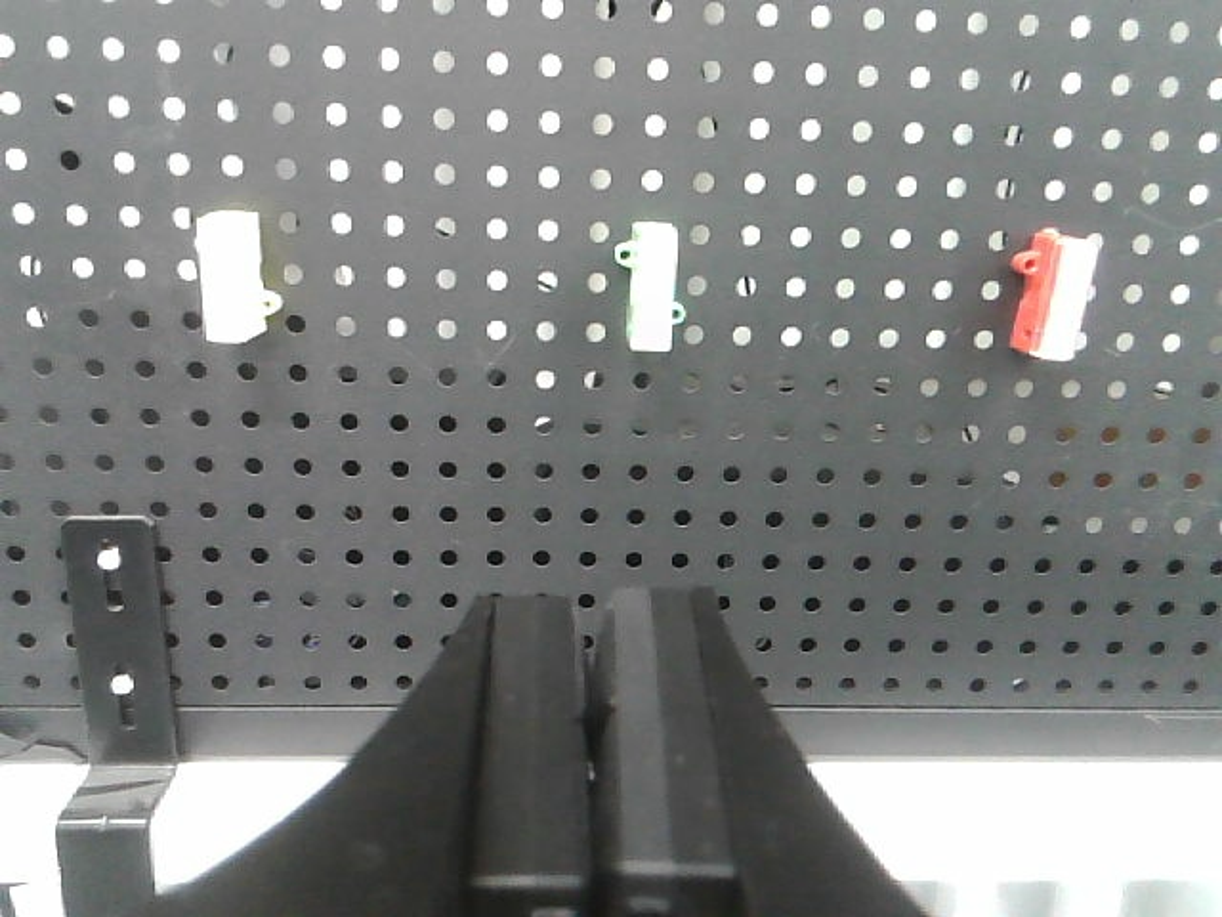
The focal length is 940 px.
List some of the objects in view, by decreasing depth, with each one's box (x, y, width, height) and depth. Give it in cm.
1. black metal bracket: [57, 516, 121, 401]; 31.3 cm
2. black pegboard: [0, 0, 1222, 709]; 30.3 cm
3. red plastic clip: [1010, 229, 88, 132]; 28.5 cm
4. white plastic clip: [615, 222, 70, 130]; 28.1 cm
5. white plastic clip: [195, 210, 88, 134]; 27.7 cm
6. black metal bracket: [139, 590, 781, 327]; 7.8 cm

